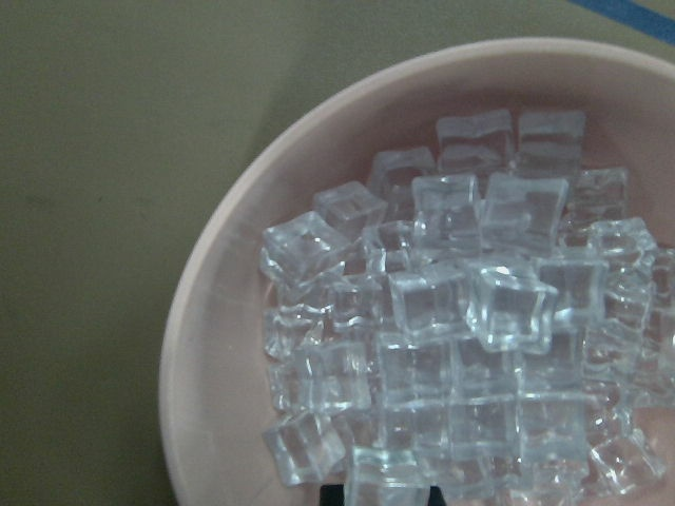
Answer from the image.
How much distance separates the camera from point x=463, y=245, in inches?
~6.5 inches
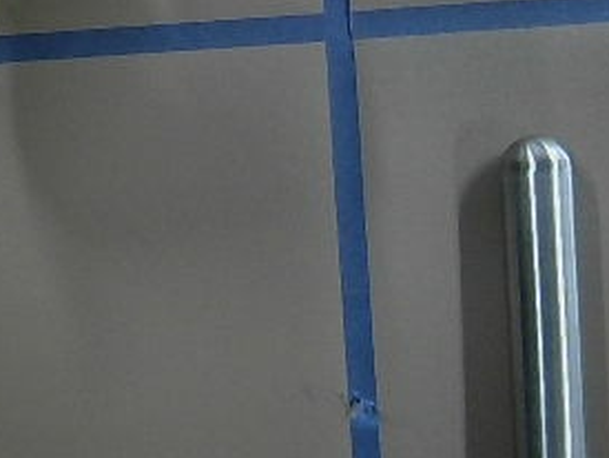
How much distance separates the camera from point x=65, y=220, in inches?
~13.9 inches
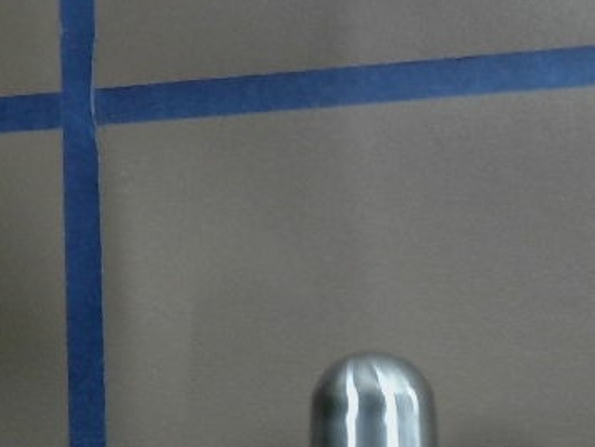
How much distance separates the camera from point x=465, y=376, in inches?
~7.2 inches
